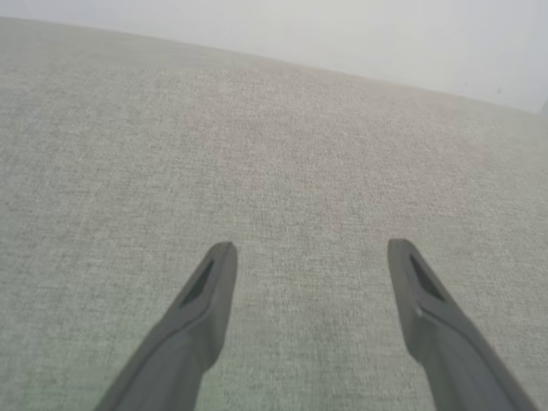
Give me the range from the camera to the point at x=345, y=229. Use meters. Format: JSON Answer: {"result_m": 0.200}
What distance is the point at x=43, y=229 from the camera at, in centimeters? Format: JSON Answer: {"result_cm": 17.9}
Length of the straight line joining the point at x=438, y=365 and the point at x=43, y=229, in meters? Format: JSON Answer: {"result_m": 0.173}
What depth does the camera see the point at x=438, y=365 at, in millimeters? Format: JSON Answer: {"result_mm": 71}
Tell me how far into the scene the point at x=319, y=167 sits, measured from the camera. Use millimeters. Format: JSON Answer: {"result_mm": 234}
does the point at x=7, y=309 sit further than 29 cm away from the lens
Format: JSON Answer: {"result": false}
